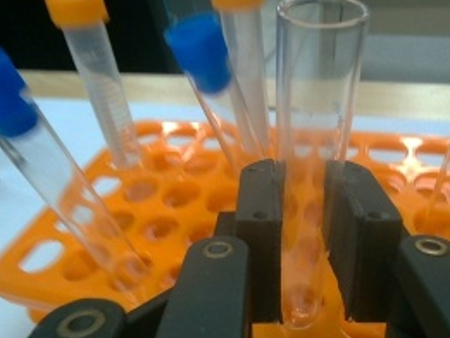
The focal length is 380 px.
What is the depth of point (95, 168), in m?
0.199
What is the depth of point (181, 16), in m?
1.539
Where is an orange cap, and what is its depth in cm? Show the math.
Position in the image: (88, 11)
Edge pixels: (47, 8), (104, 8)
Size in pixels = 104 - 47 = 57 px
Actual size ≈ 2.2 cm
Depth = focal length * actual size / size in pixels = 380 * 2.2 / 57 = 14.7 cm
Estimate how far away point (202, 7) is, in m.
1.687
